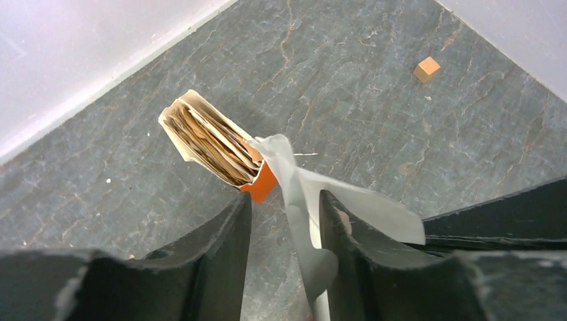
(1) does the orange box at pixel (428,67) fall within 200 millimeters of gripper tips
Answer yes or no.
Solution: No
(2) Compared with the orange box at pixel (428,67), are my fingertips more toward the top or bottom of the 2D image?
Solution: Bottom
